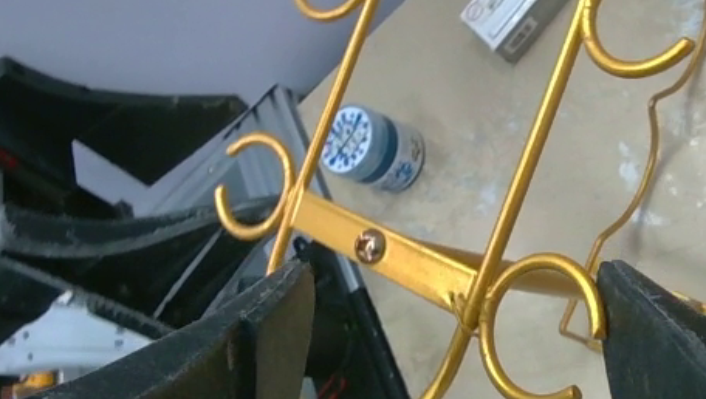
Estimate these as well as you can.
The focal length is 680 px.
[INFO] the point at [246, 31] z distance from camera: 68.5 cm
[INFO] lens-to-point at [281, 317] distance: 12.4 cm
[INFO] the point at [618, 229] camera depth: 47.0 cm
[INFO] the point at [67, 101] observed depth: 37.0 cm
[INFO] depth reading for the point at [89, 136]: 38.5 cm
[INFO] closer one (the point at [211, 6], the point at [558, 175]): the point at [558, 175]
